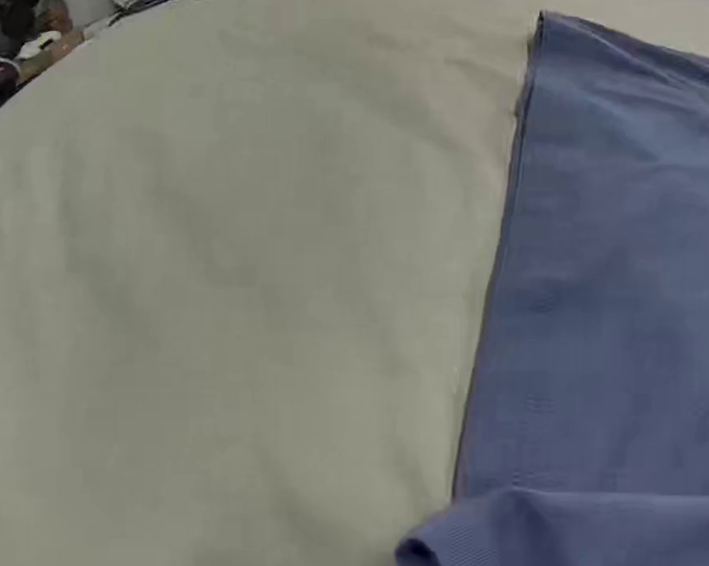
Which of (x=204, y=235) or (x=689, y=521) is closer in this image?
(x=689, y=521)

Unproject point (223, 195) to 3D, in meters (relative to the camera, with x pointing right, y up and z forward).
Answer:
(-0.062, 0.042, 0.215)

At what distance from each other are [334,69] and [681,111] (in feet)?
0.72

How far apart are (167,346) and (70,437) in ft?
0.17

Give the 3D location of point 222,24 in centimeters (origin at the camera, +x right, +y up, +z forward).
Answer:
(-16.4, 29.8, 48.2)

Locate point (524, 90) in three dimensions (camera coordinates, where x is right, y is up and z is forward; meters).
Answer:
(0.090, 0.116, 0.245)

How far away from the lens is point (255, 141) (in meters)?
0.25

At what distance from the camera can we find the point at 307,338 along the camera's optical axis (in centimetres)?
14.8

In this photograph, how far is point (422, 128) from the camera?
0.23 meters

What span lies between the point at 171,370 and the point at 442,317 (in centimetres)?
9.4

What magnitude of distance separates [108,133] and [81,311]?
0.646ft

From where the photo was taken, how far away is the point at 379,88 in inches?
10.58

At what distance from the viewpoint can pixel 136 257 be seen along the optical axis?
0.20 metres

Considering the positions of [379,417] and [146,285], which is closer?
[379,417]

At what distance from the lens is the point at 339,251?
6.80 inches

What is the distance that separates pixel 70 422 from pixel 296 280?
99mm

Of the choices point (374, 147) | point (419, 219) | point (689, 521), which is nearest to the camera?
point (689, 521)

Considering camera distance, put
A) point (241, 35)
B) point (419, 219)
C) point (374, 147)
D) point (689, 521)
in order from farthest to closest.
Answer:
point (241, 35) → point (374, 147) → point (419, 219) → point (689, 521)

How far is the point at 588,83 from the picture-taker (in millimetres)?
246

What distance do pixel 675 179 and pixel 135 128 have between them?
33.5cm

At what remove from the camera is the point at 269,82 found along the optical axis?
307mm

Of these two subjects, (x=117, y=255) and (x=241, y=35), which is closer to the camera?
(x=117, y=255)

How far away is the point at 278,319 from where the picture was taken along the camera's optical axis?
0.16 metres
